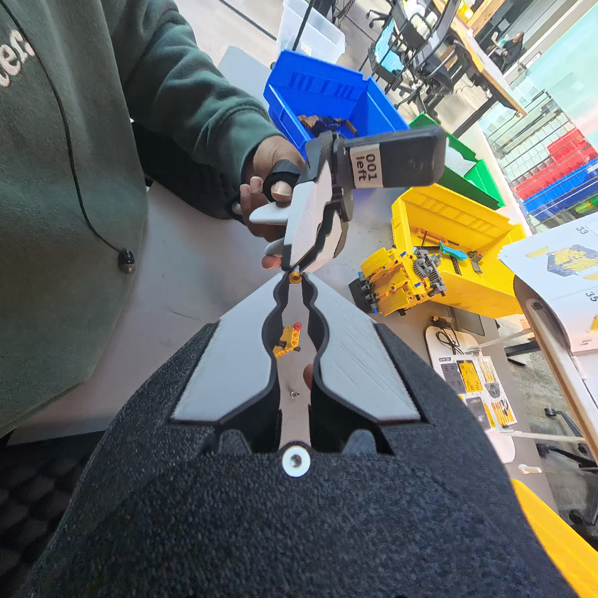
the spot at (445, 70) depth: 280.6 cm
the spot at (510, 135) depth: 429.5 cm
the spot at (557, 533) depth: 28.9 cm
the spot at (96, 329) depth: 20.9 cm
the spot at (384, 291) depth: 37.9 cm
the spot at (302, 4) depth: 203.6 cm
